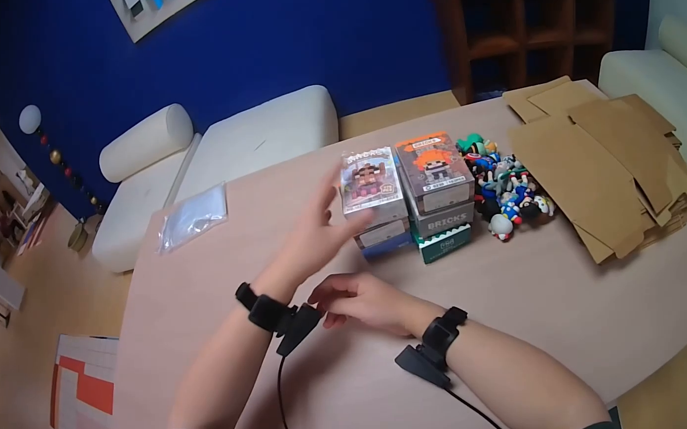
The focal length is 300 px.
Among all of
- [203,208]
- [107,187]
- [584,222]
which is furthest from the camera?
[107,187]

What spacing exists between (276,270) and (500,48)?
5.532 ft

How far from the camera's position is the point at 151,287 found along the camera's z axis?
619mm

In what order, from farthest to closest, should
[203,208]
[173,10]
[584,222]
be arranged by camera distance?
1. [173,10]
2. [203,208]
3. [584,222]

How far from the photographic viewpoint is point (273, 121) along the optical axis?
1.682 meters

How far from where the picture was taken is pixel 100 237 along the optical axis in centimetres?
164.7

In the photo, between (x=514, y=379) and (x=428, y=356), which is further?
(x=428, y=356)

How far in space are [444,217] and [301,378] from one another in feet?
0.996

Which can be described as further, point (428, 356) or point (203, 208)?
point (203, 208)

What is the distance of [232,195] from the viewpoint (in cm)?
69.2

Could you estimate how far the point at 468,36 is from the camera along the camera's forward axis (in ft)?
4.384

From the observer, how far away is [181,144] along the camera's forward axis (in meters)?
1.942

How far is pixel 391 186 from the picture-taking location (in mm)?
389

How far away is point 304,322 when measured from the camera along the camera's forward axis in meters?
0.341

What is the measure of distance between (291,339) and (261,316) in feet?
0.166

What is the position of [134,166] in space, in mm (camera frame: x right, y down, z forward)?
(-1672, -350, 1969)

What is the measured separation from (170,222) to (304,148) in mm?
846

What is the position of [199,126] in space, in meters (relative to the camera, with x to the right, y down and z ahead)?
(-1.085, -0.638, 2.018)

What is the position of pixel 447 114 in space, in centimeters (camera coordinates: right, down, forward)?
(22.0, -21.2, 59.6)

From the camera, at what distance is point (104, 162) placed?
1.895m

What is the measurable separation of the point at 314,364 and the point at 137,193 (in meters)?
1.933

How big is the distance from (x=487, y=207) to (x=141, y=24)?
85.98 inches

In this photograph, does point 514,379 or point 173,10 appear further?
point 173,10
